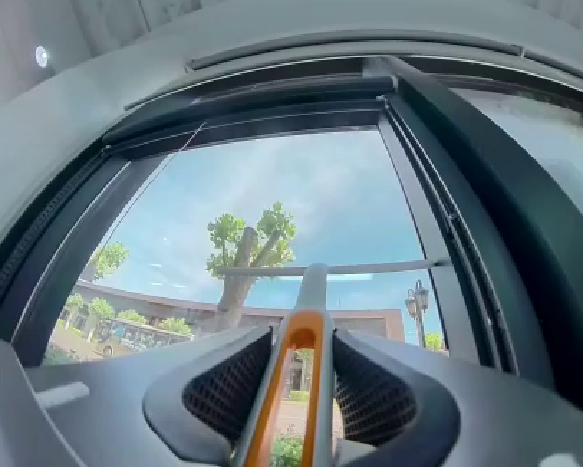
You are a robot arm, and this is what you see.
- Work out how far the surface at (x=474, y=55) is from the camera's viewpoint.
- Approximately 14.4 in
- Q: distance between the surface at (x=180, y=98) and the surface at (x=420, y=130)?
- Approximately 42.7 in
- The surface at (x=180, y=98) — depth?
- Approximately 34.9 in
